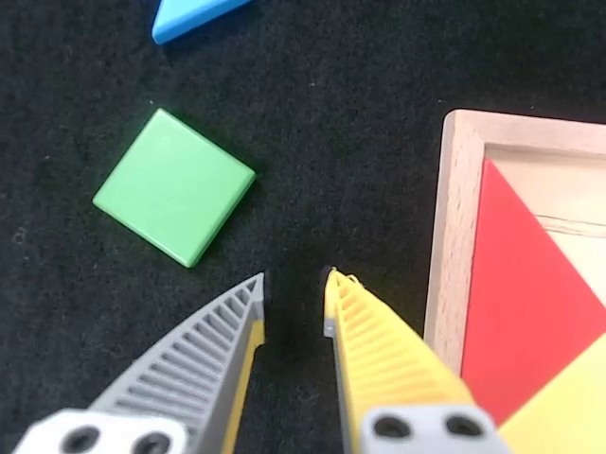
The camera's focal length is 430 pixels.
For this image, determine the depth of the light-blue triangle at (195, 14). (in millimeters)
It's about 131 millimeters away.
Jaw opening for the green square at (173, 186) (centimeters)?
My estimate is 3.5 centimeters.
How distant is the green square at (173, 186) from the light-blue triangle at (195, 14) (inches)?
I'd say 2.1 inches.
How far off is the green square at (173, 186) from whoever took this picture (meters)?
Approximately 0.127 meters.
